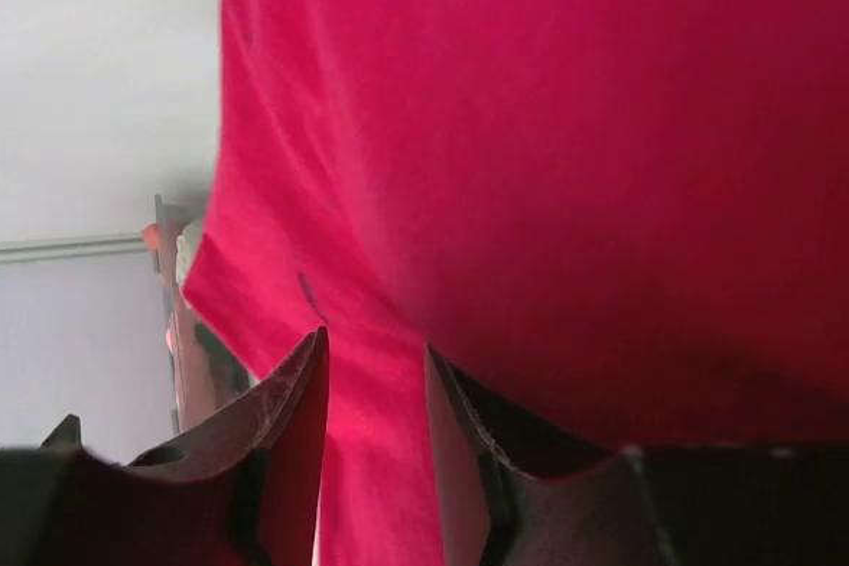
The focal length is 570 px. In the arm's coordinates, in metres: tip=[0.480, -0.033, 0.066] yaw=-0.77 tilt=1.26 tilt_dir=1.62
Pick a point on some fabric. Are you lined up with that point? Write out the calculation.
Fabric: at (539, 147)
Where the gripper would land if it went straight down: (416, 339)
Offset right in the image ≈ 0.044 m
Offset up in the image ≈ 0.050 m
Image right, in the arm's axes = (cos(yaw), sin(yaw)) = (cos(-0.77), sin(-0.77)) = (0.718, -0.696)
Image up, in the arm's axes = (-sin(yaw), cos(yaw)) = (0.696, 0.718)
Move = offset right * image right + offset up * image up = 0.044 * (0.718, -0.696) + 0.050 * (0.696, 0.718) = (0.066, 0.005) m
New position = tip + move = (0.480, -0.033) + (0.066, 0.005) = (0.546, -0.028) m
Length of the move = sqrt(0.066^2 + 0.005^2) = 0.066 m
Lined up (within 0.02 m)? 0.066 >= 0.02, so no
